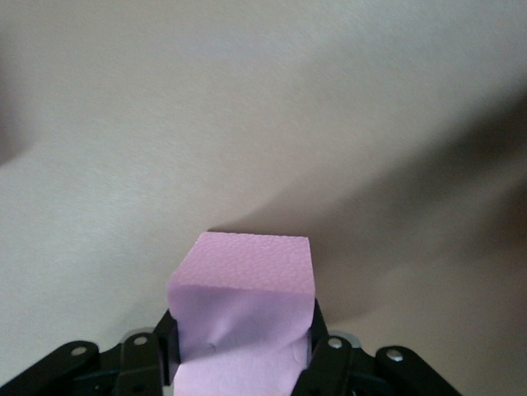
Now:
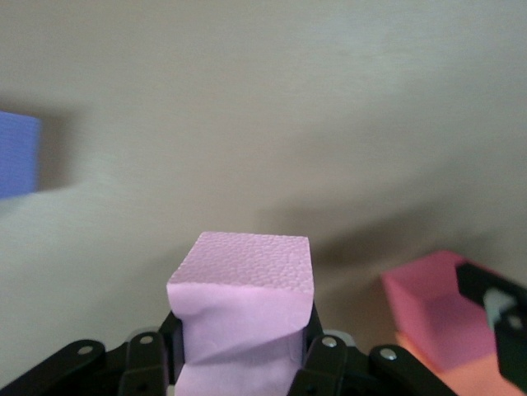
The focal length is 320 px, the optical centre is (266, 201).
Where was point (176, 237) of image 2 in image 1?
[190, 191]
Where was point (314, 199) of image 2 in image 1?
[390, 76]
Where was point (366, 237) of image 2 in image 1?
[495, 120]
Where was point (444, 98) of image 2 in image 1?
out of view
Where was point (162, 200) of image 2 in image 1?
[156, 142]
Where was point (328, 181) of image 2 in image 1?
[407, 39]
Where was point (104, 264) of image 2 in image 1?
[109, 249]
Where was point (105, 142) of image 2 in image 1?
[56, 76]
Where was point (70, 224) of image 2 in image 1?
[52, 206]
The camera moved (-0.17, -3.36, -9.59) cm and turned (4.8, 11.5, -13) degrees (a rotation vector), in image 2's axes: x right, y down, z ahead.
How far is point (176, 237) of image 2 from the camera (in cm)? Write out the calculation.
Match in image 1: (190, 191)
Lens distortion: small
Corrected for the turn = (190, 191) rotated by (-4.8, -11.5, 13) degrees = (120, 192)
Parallax in x = 120 - 176 = -56 px
Pixels from centre = 120 - 266 = -146 px
Depth = (focal length * move right - pixels from centre * move ahead) / parallax = (320 * (-0.17) - (-146) * (-9.59)) / (-56) = (-54.4 - 1400.14) / (-56) = -1454.54 / (-56) = 26.0 cm
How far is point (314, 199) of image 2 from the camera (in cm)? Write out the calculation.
Match in image 1: (390, 76)
Lens distortion: small
Corrected for the turn = (390, 76) rotated by (-4.8, -11.5, 13) degrees = (338, 134)
Parallax in y = 134 - 199 = -65 px
Pixels from centre = 134 - 201 = -67 px
Depth = (focal length * move down - pixels from centre * move ahead) / parallax = (320 * (-3.36) - (-67) * (-9.59)) / (-65) = (-1075.2 - 642.53) / (-65) = -1717.73 / (-65) = 26.4 cm
